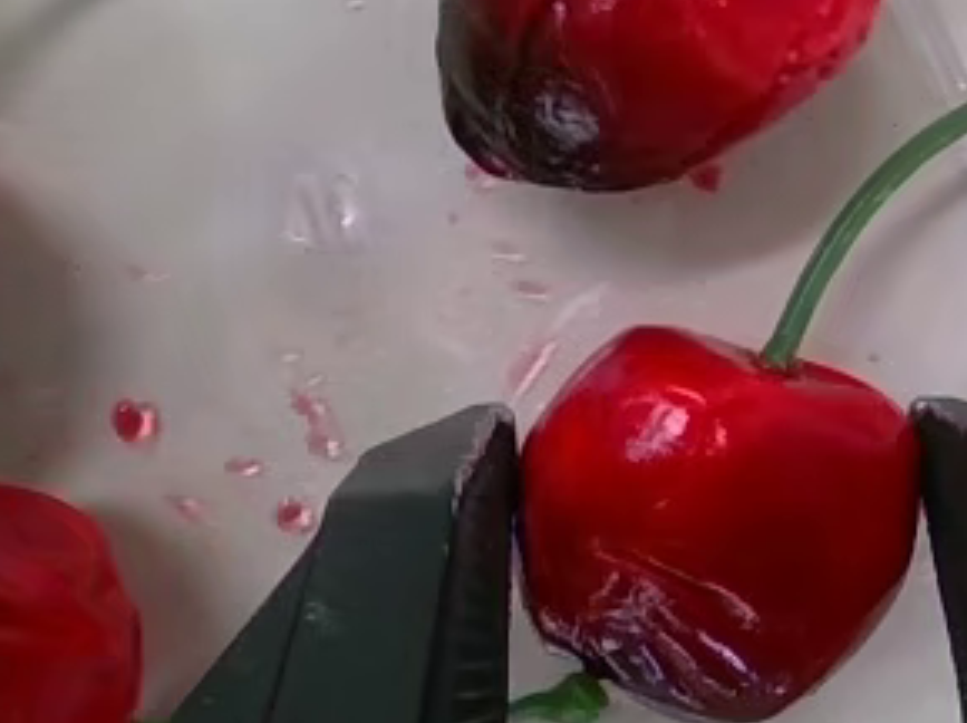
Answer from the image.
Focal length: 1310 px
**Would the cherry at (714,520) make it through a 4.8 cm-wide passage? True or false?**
true

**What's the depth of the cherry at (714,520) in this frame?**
9.2 cm

